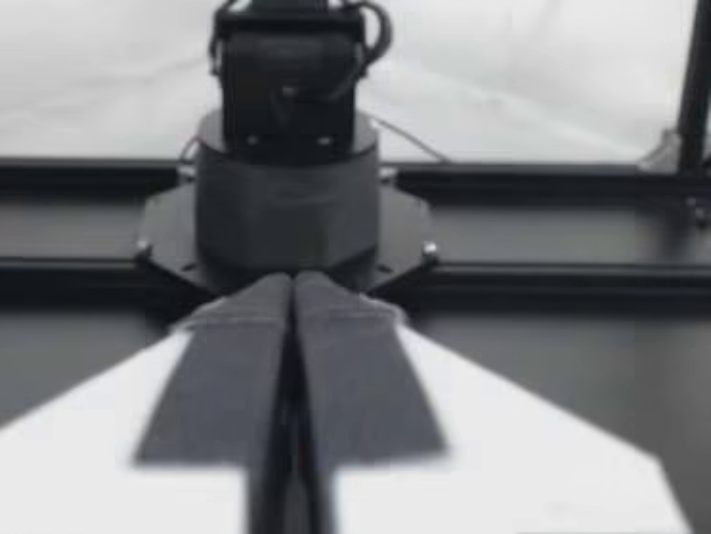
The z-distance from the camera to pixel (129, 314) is 684 millimeters.
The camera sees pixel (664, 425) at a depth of 615 millimeters.
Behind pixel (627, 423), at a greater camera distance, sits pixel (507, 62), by 277 millimeters.
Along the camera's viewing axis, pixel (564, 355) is 671 millimeters out.
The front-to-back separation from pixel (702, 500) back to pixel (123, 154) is 337 millimeters.
